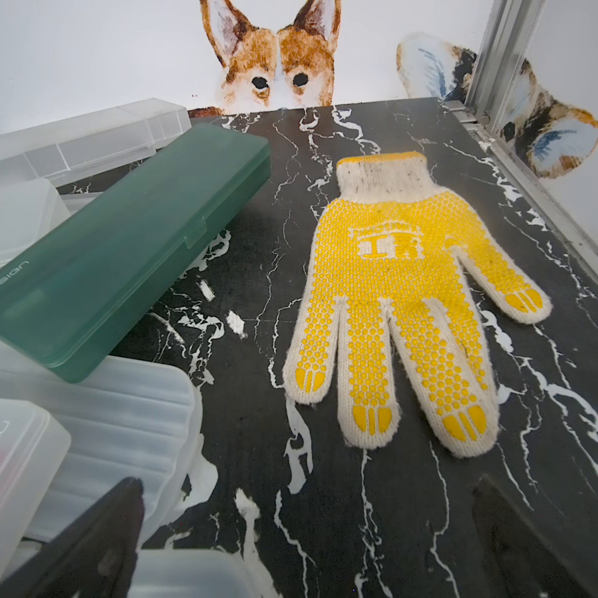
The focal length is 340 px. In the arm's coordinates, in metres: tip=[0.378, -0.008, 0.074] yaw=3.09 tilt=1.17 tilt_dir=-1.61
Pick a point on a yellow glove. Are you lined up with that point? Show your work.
Yellow glove: at (398, 305)
Spot straight below the gripper: (314, 532)
Error right in the picture ≈ 0.052 m
Error up in the picture ≈ 0.109 m
Picture right, in the arm's axes = (cos(yaw), sin(yaw)) = (cos(3.09), sin(3.09)) = (-0.999, 0.052)
Picture up, in the arm's axes = (-sin(yaw), cos(yaw)) = (-0.052, -0.999)
Move = error right × picture right + error up × picture up = 0.052 × (-0.999, 0.052) + 0.109 × (-0.052, -0.999) = (-0.058, -0.106) m
Target = tip + move = (0.378, -0.008) + (-0.058, -0.106) = (0.320, -0.114) m
Length of the move = √((-0.058)² + (-0.106)²) = 0.121 m
Lined up (within 0.02 m)? 0.121 ≥ 0.02, so no
